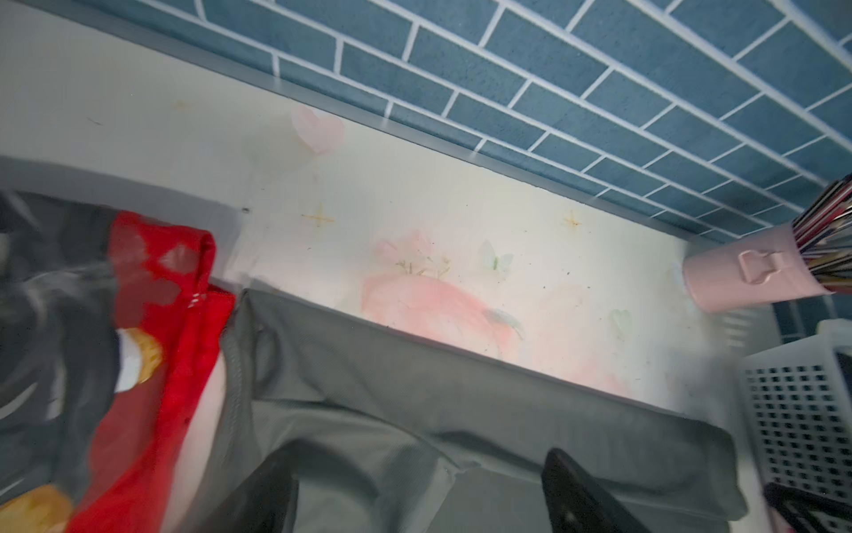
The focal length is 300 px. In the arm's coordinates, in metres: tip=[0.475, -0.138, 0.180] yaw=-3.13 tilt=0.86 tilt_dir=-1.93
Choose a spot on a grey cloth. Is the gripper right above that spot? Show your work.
Grey cloth: pixel (418, 430)
Where the gripper would land: (333, 422)
Error right in the image ≈ 0.075 m
Error up in the image ≈ -0.009 m
Image right, in the arm's axes = (cos(yaw), sin(yaw)) = (cos(-3.13), sin(-3.13)) = (-1.000, -0.012)
Image up, in the arm's axes = (-sin(yaw), cos(yaw)) = (0.012, -1.000)
Move = error right × image right + error up × image up = 0.075 × (-1.000, -0.012) + (-0.009) × (0.012, -1.000) = (-0.075, 0.008) m
Target = tip + move = (0.475, -0.138) + (-0.075, 0.008) = (0.400, -0.130) m
Length of the move = √((-0.075)² + 0.008²) = 0.075 m
Lined up (within 0.02 m)? 0.075 ≥ 0.02, so no
